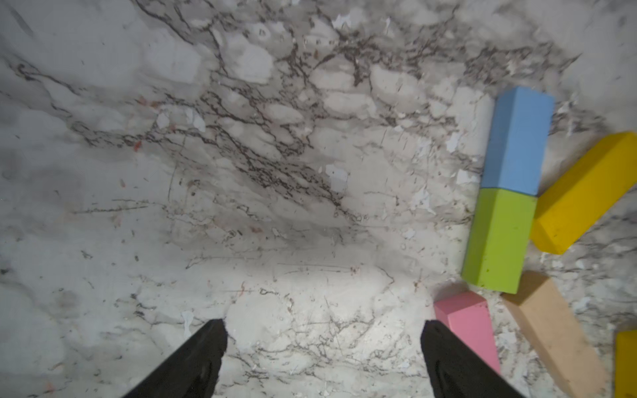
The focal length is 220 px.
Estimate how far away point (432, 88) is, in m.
0.148
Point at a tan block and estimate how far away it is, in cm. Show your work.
Position in the image: (538, 307)
Opposite edges: (535, 349), (577, 322)
Span in pixels = √((577 - 535)² + (349 - 322)²) = 50 px
Actual span ≈ 3.3 cm
Depth = focal length × actual span / span in pixels = 220 × 3.3 / 50 = 14.5 cm
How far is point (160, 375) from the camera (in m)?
0.064
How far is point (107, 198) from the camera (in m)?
0.128
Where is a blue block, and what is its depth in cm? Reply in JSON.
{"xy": [521, 126], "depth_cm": 13.9}
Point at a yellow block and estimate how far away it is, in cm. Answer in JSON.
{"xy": [585, 192], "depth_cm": 14.6}
